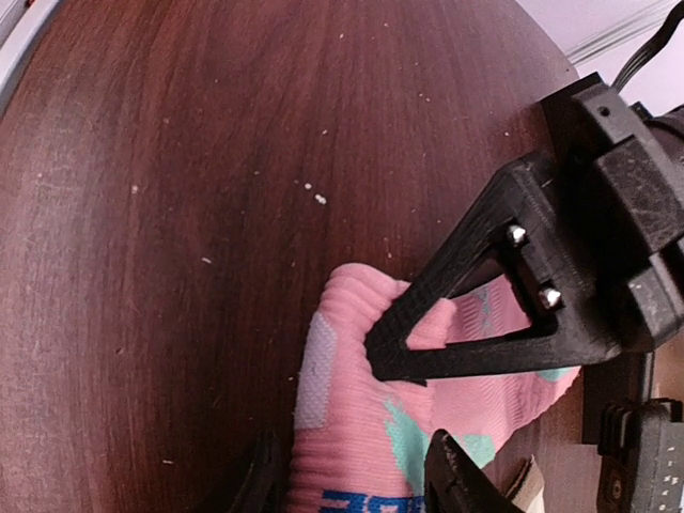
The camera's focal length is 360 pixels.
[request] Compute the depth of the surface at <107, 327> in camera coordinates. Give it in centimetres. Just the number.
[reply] 9
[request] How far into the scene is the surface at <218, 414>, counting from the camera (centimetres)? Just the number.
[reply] 10
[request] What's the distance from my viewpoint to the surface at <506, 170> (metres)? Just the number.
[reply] 0.10
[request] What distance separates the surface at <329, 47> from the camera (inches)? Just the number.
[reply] 7
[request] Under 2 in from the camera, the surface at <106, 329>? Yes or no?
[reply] No
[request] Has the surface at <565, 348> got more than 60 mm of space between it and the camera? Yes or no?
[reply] Yes
